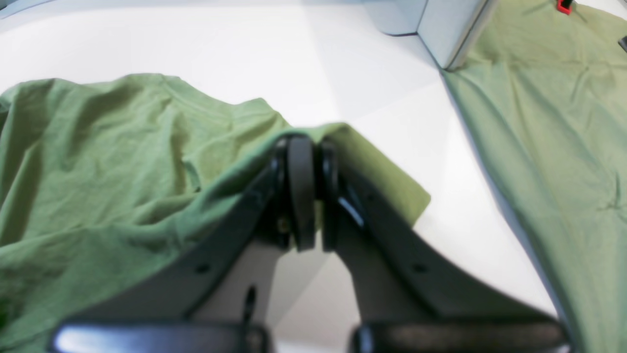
Could you estimate how far pixel (462,195) is from the camera? I need it in centimeters. Answer: 28 centimeters
Could you estimate how far the shirt at pixel (123,162) is from the camera? I need it in centimeters. Answer: 25 centimeters
Could you estimate how far pixel (524,143) is from the camera? I need it in centimeters. Answer: 31 centimeters
Could you estimate how far pixel (53,88) is from the camera? I need it in centimeters. Answer: 27 centimeters
Could you estimate how far pixel (178,97) is from the camera? I need it in centimeters. Answer: 29 centimeters
Could you estimate how far pixel (182,172) is from the camera? I need it in centimeters. Answer: 25 centimeters
Please tell me the depth of pixel (99,65) as seen from the camera. I need it in centimeters. Answer: 35 centimeters
